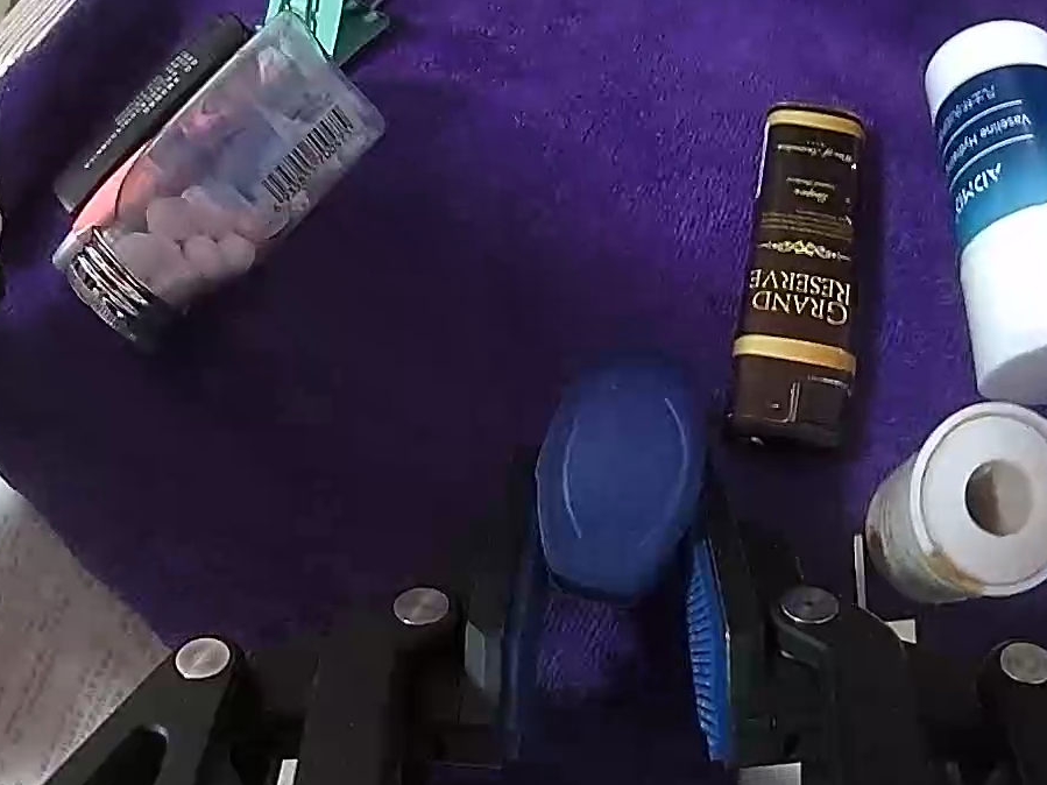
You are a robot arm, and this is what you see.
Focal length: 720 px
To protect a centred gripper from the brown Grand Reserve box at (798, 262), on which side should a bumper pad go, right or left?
right
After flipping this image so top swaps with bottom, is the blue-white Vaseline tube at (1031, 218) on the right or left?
right
